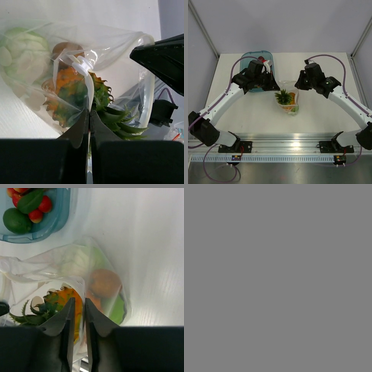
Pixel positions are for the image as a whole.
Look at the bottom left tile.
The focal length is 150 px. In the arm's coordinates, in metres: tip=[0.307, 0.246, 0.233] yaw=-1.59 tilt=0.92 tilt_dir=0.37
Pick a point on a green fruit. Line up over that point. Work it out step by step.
Green fruit: pixel (16, 220)
Going straight down, the gripper lands at: (124, 286)
Error right in the image ≈ -0.261 m
Error up in the image ≈ 0.171 m
Image right, in the arm's axes = (cos(yaw), sin(yaw)) = (cos(-1.59), sin(-1.59)) = (-0.019, -1.000)
Image up, in the arm's axes = (-sin(yaw), cos(yaw)) = (1.000, -0.019)
Move = error right × image right + error up × image up = -0.261 × (-0.019, -1.000) + 0.171 × (1.000, -0.019) = (0.176, 0.258) m
Goal = tip + move = (0.307, 0.246) + (0.176, 0.258) = (0.483, 0.504) m
Length of the move = √(0.176² + 0.258²) = 0.312 m
Already lined up (within 0.02 m)? 0.312 ≥ 0.02, so no
